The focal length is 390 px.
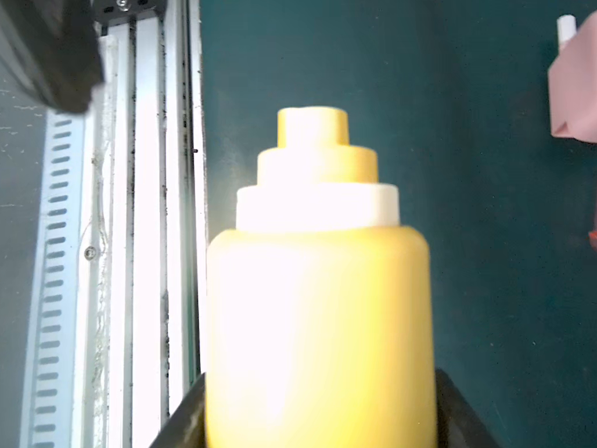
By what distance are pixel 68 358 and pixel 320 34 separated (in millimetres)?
321

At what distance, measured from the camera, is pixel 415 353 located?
7.8cm

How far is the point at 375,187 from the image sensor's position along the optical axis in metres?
0.076

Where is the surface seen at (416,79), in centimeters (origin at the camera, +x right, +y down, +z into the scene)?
(9.8, -11.1, 30.6)

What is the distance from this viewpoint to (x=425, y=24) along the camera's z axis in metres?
0.311

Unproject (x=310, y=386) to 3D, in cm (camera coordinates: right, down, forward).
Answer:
(0.2, 2.5, 7.1)

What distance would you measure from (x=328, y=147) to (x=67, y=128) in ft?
1.191

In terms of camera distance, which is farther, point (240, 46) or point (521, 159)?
point (240, 46)

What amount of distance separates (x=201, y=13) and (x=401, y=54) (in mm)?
191

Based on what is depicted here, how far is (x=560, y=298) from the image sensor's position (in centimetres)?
26.8

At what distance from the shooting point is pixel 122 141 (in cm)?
34.9

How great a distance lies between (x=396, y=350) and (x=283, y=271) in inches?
0.98

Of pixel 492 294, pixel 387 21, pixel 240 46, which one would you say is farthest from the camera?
pixel 240 46

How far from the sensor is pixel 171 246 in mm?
327

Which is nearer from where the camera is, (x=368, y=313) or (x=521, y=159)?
(x=368, y=313)

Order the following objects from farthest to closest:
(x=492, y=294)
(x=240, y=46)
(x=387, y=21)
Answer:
(x=240, y=46), (x=387, y=21), (x=492, y=294)

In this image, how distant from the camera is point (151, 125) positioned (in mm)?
346

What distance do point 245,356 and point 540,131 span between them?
29.7 centimetres

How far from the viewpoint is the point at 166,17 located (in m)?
0.356

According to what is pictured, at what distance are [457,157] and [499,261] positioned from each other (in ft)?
0.251

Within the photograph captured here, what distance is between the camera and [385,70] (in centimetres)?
31.2

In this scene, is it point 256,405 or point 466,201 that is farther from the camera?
point 466,201

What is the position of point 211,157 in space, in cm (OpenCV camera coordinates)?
(-7.3, -5.5, 33.3)
